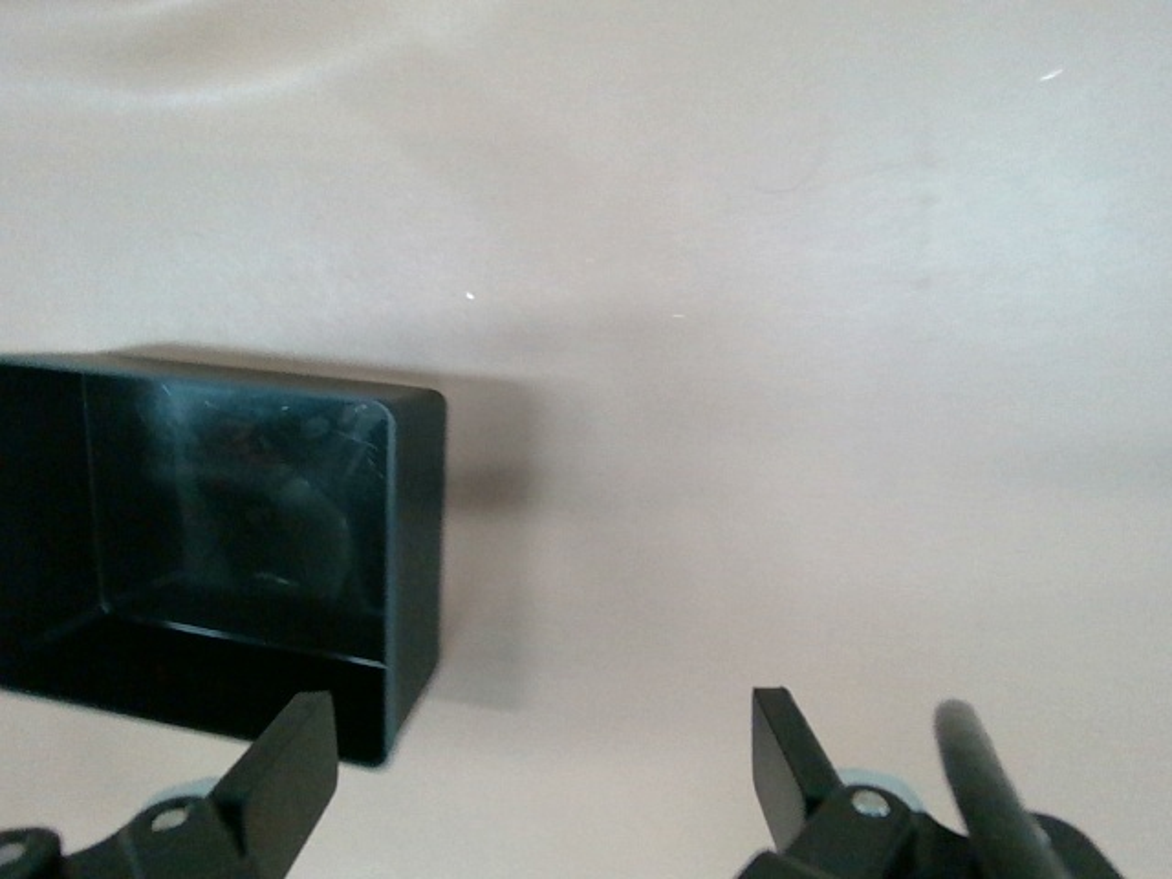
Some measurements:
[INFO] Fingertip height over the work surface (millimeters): 320
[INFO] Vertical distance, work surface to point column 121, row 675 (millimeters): 92
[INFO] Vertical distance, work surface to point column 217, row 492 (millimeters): 20
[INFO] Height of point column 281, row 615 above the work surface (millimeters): 20
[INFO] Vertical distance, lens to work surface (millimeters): 463
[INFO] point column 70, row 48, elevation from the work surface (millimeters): 0
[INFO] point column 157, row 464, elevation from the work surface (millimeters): 21
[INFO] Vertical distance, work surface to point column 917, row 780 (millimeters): 0
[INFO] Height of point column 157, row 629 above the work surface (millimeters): 31
